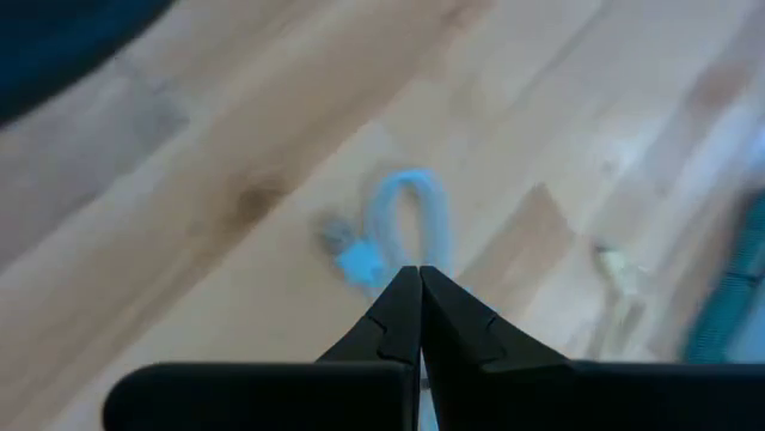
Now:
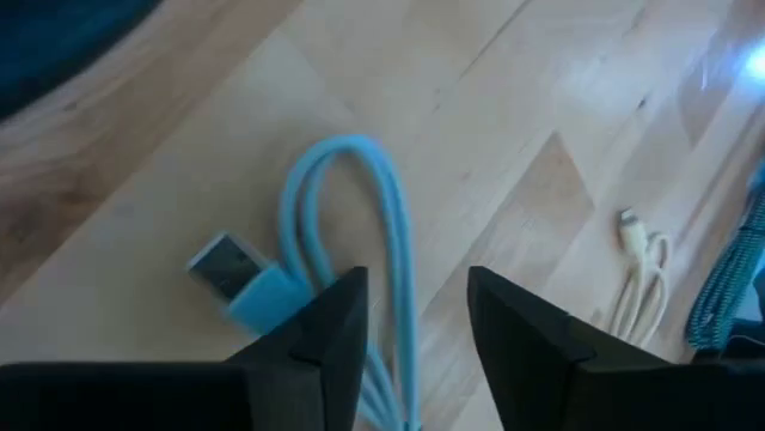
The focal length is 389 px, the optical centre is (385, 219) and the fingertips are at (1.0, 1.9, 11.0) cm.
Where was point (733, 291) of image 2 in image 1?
[719, 328]
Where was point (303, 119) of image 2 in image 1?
[389, 161]
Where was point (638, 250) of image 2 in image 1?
[616, 274]
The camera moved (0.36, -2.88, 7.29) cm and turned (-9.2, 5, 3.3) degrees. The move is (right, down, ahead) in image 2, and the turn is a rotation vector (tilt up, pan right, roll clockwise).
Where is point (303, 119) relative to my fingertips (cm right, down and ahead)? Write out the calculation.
In image 1: (389, 161)
Lens distortion: small
With the camera's turn undone = (389, 161) rotated by (9.2, -5, -3.3) degrees = (349, 96)
Disparity in x = 349 - 303 = 46 px
Pixels from centre = 349 - 385 = -36 px
Depth = (focal length * move right - pixels from centre * move ahead) / disparity = (389 * 0.36 - (-36) * 7.29) / 46 = (140.04 - (-262.44)) / 46 = 402.48 / 46 = 8.7 cm
Right of the camera = (x - centre x) * depth / focal length = (303 - 385) * 8.7 / 389 = -1.8 cm
Down from the camera = (y - centre y) * depth / focal length = (119 - 219) * 8.7 / 389 = -2.2 cm
Offset = (right, down, depth) - fingertips = (-1.8, -2.2, 8.7) - (1.0, 1.9, 11.0) = (-2.8, -4.1, -2.3) cm
Between the fingers? no
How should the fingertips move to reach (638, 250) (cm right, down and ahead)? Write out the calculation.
In image 1: (616, 274)
Lens distortion: small
With the camera's turn undone = (616, 274) rotated by (9.2, -5, -3.3) degrees = (572, 198)
Disparity in x = 572 - 638 = -66 px
Pixels from centre = 572 - 385 = 187 px
Depth = (focal length * move right - pixels from centre * move ahead) / disparity = (389 * 0.36 - 187 * 7.29) / (-66) = (140.04 - 1363.23) / (-66) = -1223.19 / (-66) = 18.5 cm
Right of the camera ~ 12.2 cm
Down from the camera ~ 1.5 cm
Offset = (right, down, depth) - fingertips = (12.2, 1.5, 18.5) - (1.0, 1.9, 11.0) = (11.2, -0.4, 7.5) cm
Between the fingers? no
